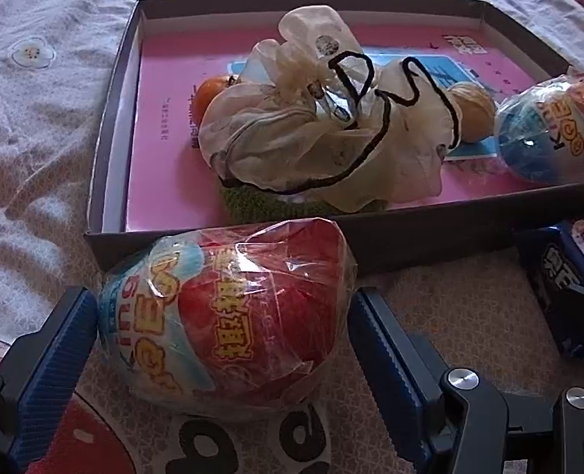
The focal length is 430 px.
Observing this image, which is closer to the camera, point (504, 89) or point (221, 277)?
point (221, 277)

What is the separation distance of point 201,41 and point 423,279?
0.716 ft

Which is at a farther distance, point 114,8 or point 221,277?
point 114,8

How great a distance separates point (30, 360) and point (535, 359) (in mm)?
168

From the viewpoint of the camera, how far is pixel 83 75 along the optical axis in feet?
0.77

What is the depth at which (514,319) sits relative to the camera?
0.512ft

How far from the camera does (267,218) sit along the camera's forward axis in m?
0.14

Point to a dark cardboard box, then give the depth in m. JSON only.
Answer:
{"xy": [373, 232], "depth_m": 0.146}

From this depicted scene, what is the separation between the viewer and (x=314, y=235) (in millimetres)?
117

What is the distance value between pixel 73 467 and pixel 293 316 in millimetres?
81

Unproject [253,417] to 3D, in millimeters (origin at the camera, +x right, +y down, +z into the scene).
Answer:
(-9, 51, 112)

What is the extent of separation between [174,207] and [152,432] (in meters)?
0.09

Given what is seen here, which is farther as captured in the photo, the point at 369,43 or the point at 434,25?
the point at 434,25

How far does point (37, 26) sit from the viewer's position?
0.853ft

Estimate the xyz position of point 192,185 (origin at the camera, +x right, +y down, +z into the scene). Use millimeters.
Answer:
(-44, -22, 184)

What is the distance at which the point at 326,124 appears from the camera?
0.451 feet

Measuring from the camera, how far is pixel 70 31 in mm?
262

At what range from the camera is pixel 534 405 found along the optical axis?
0.08m
